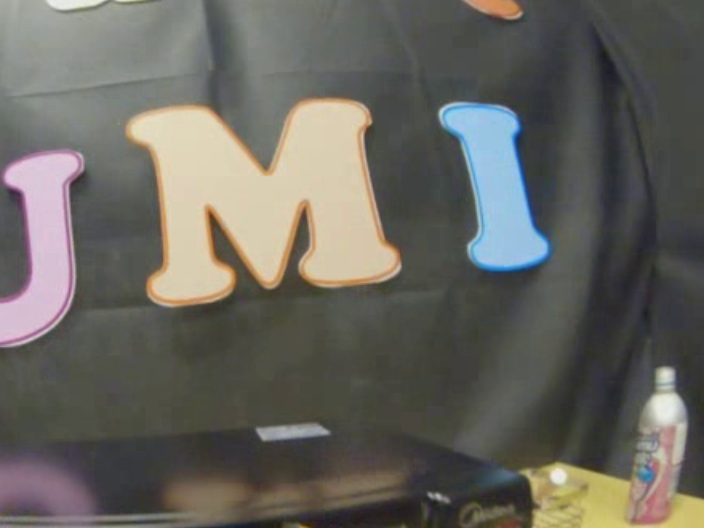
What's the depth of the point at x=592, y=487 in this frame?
0.63m or so.
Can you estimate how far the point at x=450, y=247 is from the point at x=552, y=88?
About 0.46m.
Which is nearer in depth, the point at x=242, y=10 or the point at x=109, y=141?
The point at x=109, y=141 is nearer the lens.
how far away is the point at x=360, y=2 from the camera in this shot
Around 0.85m.
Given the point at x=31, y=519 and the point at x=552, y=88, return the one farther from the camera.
It would be the point at x=552, y=88.
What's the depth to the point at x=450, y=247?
I'd say 0.78m.
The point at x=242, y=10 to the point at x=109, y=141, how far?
The distance is about 0.36m.
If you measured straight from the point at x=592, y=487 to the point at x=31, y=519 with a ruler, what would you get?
Just about 0.72m.
